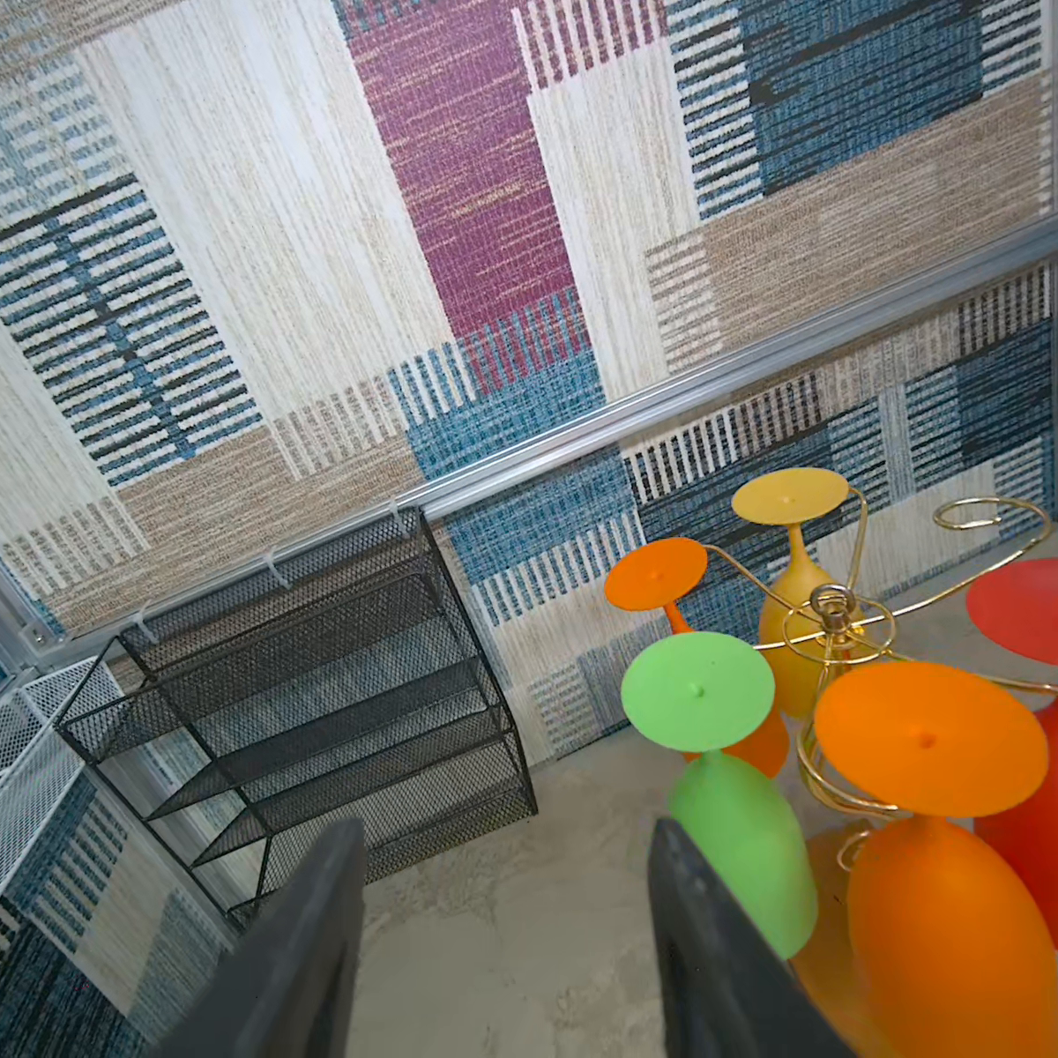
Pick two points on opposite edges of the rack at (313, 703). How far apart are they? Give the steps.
True size ~ 41.0 cm
Opposite edges: (126, 803), (483, 653)
Size in the image = sqrt((483 - 126)**2 + (803 - 653)**2) = 387 px
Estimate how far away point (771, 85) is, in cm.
56.7
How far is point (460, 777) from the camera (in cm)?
70.0
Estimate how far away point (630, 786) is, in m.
0.683
